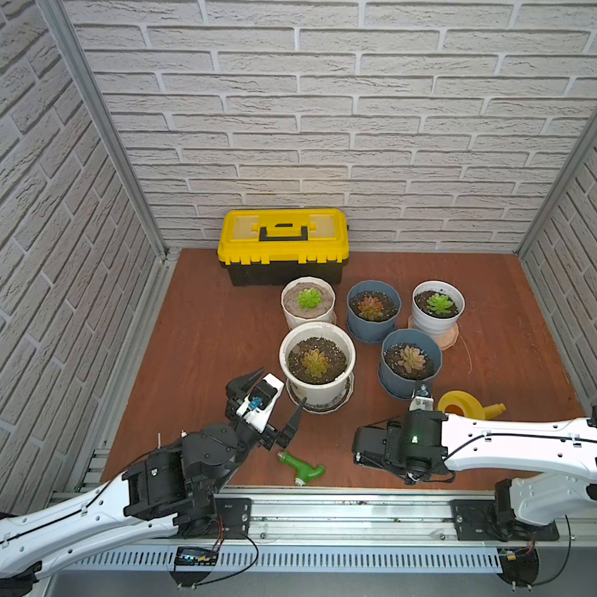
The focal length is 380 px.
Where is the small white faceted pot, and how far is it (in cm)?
(304, 300), 94.9 cm
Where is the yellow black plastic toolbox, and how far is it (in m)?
(271, 252), 1.018 m
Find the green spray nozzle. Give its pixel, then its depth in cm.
(305, 473), 79.7 cm
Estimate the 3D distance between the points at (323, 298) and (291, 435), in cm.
42.2
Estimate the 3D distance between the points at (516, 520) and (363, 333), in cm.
48.5
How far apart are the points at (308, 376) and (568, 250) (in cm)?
79.7
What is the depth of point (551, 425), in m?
0.465
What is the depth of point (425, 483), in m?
0.508
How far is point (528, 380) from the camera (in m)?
0.954
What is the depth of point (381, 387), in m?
0.922
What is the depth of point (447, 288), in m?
1.000
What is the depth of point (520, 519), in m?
0.621
